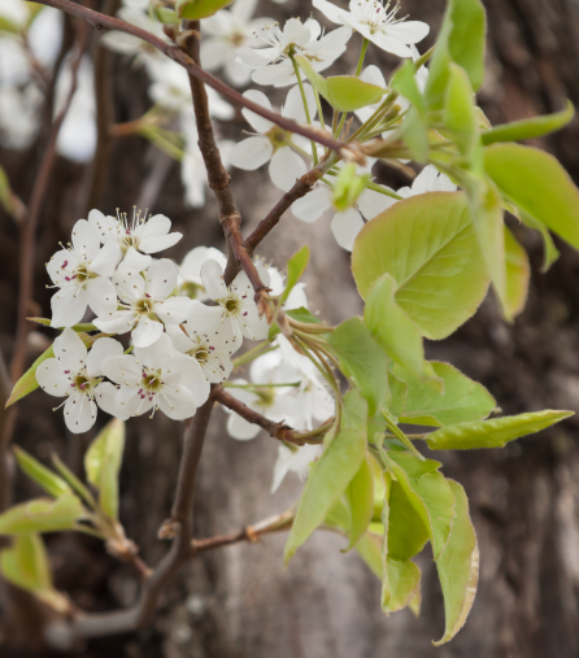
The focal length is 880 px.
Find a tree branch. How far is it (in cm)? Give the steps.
Pixel: (270, 425)
Opposite edges: (214, 399), (321, 441)
Size in pixels = √((321 - 214)² + (441 - 399)²) = 115 px
Physical size ≈ 2.7 cm
Distance = focal length · physical size / size in pixels = 880 · 2.7 / 115 = 20.7 cm
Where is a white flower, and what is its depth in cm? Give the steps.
Pixel: (295, 44)
Opposite edges: (240, 61), (351, 33)
Size in pixels = √((351 - 240)² + (61 - 33)²) = 114 px
Physical size ≈ 2.7 cm
Distance = focal length · physical size / size in pixels = 880 · 2.7 / 114 = 20.8 cm
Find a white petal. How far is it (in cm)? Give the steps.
Pixel: (251, 153)
Opposite edges: (230, 161), (271, 146)
Size in pixels = √((271 - 230)² + (161 - 146)²) = 44 px
Physical size ≈ 1.1 cm
Distance = focal length · physical size / size in pixels = 880 · 1.1 / 44 = 22.0 cm
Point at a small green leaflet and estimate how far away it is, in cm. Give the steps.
Pixel: (330, 474)
Opposite edges: (286, 563), (365, 402)
Size in pixels = √((365 - 286)² + (563 - 402)²) = 179 px
Physical size ≈ 3.4 cm
Distance = focal length · physical size / size in pixels = 880 · 3.4 / 179 = 16.7 cm
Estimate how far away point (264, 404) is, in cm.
25.9
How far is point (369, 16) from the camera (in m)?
0.218
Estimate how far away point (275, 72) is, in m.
0.213
